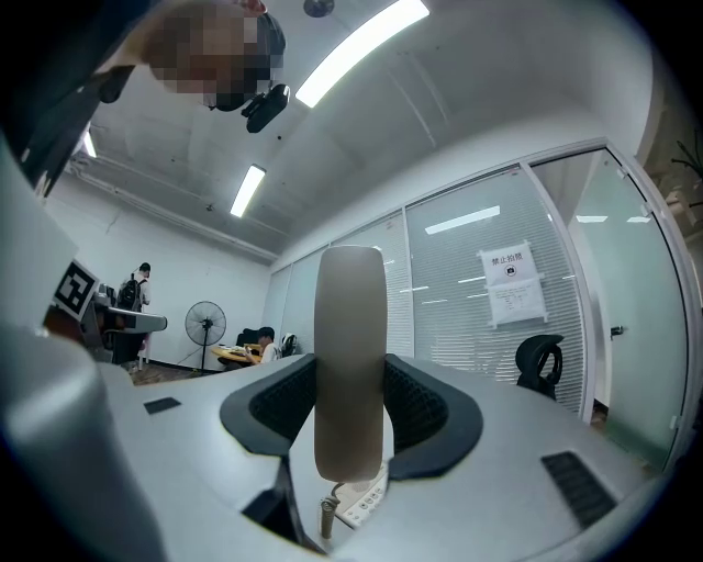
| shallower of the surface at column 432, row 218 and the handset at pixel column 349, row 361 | the handset at pixel column 349, row 361 |
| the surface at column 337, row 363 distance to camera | 9.0 cm |
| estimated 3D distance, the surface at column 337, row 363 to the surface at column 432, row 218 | 142.0 cm |
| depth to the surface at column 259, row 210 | 321.5 cm |
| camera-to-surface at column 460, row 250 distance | 101.3 cm |
